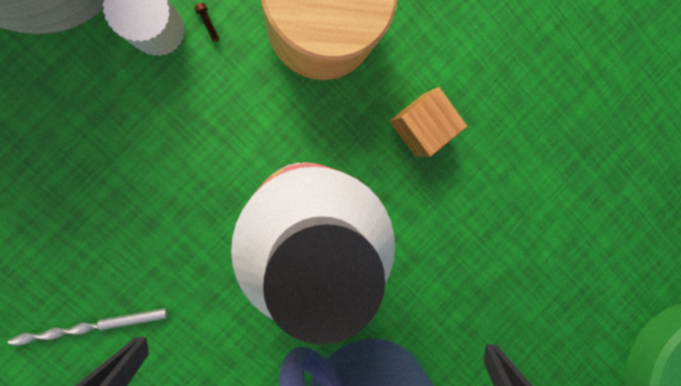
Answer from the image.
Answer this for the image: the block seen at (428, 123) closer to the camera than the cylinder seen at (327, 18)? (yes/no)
no

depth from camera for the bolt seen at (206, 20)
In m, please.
0.196 m

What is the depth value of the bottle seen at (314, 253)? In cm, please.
9.8 cm

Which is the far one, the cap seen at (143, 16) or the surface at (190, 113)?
the surface at (190, 113)

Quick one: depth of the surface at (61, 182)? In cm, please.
20.0 cm

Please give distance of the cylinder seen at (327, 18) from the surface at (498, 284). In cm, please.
17.5 cm

